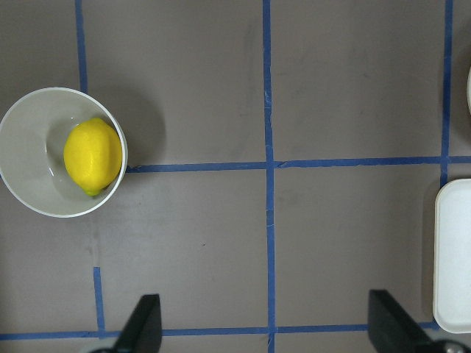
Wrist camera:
Input: What is the depth value of the bowl at pixel (37, 125)?
Output: 16.8 inches.
Input: what sideways move puts the gripper in line with the bowl at pixel (37, 125)?
Output: Left: 10.4 inches.
Input: Compute the up-down displacement of the bowl at pixel (37, 125) from the gripper's pointing axis in the gripper's own frame.
Output: Up: 3.6 inches.
